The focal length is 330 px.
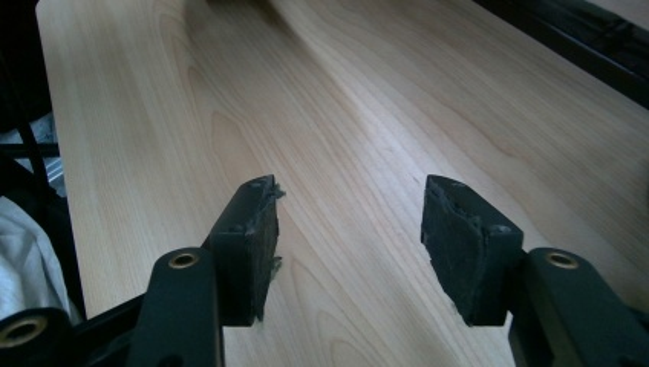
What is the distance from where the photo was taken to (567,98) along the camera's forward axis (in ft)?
0.597

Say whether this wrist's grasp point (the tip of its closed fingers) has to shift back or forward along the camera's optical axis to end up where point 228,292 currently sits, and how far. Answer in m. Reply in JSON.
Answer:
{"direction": "back", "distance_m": 0.049}

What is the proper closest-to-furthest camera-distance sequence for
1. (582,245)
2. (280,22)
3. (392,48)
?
(582,245), (392,48), (280,22)

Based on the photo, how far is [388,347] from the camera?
15.4 centimetres

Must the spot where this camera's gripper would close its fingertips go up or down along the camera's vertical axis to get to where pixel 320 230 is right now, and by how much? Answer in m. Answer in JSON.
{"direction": "down", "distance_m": 0.020}

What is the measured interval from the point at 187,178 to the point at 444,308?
0.176 m

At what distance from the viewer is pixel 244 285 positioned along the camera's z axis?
2.48 inches

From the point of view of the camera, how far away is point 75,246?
0.225m

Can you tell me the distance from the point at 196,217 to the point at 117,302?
68 mm

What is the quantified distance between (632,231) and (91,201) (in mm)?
321

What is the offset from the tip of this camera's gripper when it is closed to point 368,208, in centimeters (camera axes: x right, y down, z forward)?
(1.6, 0.8, 7.2)

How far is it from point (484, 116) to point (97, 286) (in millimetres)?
257

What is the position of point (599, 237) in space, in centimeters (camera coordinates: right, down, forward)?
(12.6, 2.5, 15.1)

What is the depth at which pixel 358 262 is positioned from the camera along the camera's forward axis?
6.84 inches

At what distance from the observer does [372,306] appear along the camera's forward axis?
16.3 centimetres

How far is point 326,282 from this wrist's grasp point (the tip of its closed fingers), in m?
0.077

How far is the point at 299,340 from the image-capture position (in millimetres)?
165

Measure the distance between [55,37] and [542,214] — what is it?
45.9 cm

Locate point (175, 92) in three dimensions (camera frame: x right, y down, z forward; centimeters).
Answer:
(-11.8, -7.2, 26.3)

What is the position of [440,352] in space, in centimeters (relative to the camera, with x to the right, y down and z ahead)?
(5.2, 7.6, 14.9)

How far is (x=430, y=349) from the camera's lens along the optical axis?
150 millimetres

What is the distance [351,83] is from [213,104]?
103 millimetres

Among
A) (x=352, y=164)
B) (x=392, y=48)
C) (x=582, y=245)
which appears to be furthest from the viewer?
(x=392, y=48)

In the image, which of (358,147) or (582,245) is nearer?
(582,245)

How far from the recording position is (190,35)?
0.945 ft

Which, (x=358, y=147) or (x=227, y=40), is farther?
(x=227, y=40)
